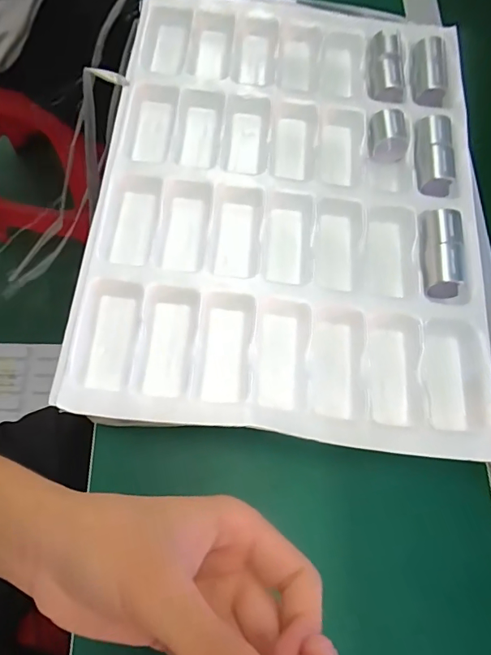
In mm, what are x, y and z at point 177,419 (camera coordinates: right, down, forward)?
(-48, 64, 308)

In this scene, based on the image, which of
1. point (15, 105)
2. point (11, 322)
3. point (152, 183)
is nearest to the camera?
point (152, 183)

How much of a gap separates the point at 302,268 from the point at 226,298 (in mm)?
70

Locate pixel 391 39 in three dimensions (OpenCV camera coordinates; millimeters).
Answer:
(139, -275, 499)

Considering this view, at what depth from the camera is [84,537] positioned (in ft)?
0.562

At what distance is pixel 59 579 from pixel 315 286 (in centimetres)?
28.6

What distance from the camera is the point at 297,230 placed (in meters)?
0.423

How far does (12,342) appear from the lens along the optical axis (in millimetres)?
1051

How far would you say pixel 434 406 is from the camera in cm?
35.0

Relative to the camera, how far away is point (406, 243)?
415 mm

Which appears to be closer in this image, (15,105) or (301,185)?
(301,185)

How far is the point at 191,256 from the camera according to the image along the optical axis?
0.384 metres

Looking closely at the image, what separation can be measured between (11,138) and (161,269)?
1.142 metres

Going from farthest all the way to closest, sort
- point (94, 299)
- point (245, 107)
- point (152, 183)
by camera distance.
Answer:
point (245, 107) → point (152, 183) → point (94, 299)

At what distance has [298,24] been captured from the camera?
20.16 inches

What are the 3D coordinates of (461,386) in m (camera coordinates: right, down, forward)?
(0.162, 0.047, 0.359)

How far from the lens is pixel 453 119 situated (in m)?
0.472

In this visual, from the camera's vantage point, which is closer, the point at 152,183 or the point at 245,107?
the point at 152,183

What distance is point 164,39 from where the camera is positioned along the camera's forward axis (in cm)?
51.2

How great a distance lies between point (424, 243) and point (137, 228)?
24.2 centimetres

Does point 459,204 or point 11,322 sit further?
point 11,322

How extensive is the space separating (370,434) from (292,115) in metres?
0.318

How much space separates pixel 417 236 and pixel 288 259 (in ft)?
0.366
